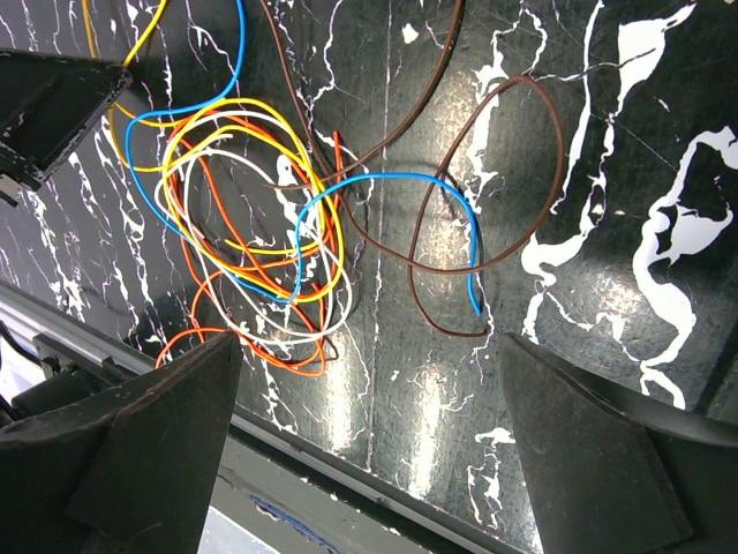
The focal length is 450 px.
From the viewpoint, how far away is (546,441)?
10.8 centimetres

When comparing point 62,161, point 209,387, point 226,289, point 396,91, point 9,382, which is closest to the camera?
point 209,387

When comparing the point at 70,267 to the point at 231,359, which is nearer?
the point at 231,359

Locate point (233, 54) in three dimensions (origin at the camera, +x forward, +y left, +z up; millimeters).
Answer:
(219, 69, 111)

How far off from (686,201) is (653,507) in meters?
0.118

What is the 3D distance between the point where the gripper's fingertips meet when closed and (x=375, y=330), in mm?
95

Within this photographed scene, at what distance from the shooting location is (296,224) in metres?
0.239

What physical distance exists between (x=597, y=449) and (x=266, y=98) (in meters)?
0.204

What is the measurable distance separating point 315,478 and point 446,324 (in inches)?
7.60

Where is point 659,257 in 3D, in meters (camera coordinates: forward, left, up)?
(0.159, -0.101, 0.009)

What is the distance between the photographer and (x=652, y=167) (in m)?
0.149

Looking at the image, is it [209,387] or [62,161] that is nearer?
[209,387]

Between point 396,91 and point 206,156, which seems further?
point 206,156

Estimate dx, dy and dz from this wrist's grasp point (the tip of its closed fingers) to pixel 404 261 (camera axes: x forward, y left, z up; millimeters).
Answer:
(65, -16, 29)

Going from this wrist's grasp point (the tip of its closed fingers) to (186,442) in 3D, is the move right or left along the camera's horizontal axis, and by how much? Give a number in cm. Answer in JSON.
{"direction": "left", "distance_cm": 4.2}

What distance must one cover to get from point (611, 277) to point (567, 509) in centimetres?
10.1

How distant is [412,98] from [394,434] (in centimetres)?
18.8

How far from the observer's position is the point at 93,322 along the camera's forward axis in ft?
1.419

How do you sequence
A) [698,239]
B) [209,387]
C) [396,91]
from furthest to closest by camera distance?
[396,91] > [698,239] > [209,387]

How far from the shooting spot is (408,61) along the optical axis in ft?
0.580

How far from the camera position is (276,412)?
0.328m

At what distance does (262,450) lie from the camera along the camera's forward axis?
1.189 feet

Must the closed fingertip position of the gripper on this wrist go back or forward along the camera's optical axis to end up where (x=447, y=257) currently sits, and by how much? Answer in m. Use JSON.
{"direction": "forward", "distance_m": 0.054}

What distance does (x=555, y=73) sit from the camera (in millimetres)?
153

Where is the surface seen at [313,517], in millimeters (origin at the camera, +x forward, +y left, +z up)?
(357, 48, -187)

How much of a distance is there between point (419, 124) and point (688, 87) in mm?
92

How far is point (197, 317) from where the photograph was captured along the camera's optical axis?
0.331 meters
